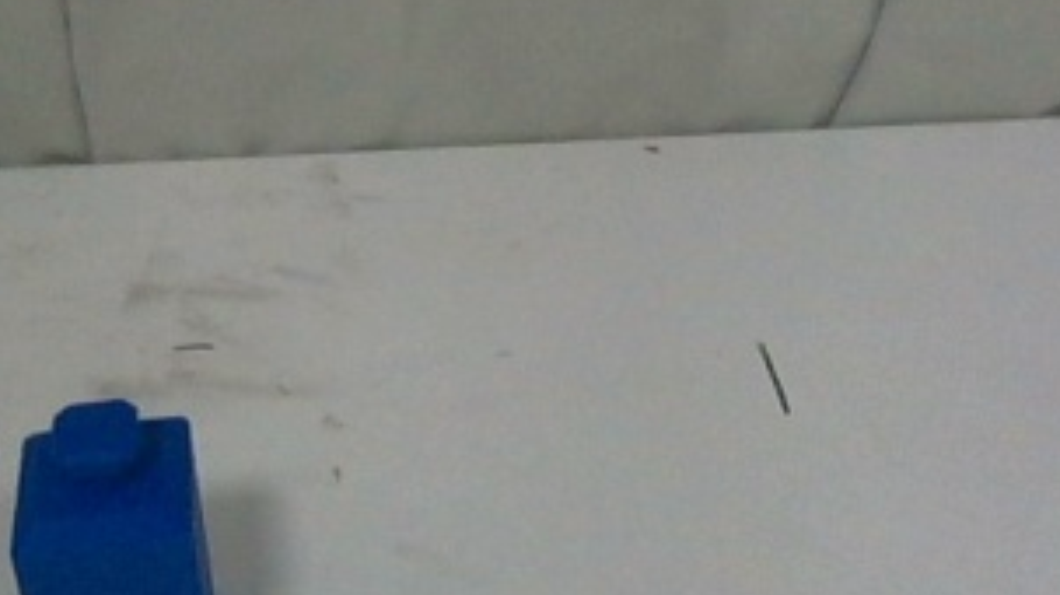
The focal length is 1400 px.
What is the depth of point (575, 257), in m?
0.562
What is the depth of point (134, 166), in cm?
63.2
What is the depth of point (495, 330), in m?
0.524
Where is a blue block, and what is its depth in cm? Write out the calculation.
Position in the image: (120, 579)
Endpoints: (14, 575), (208, 551)
Span in the image = sqrt((208 - 14)^2 + (575 - 551)^2) = 195 px
Actual span: about 4.8 cm
Distance = focal length * actual span / span in the image = 1400 * 4.8 / 195 = 34.5 cm
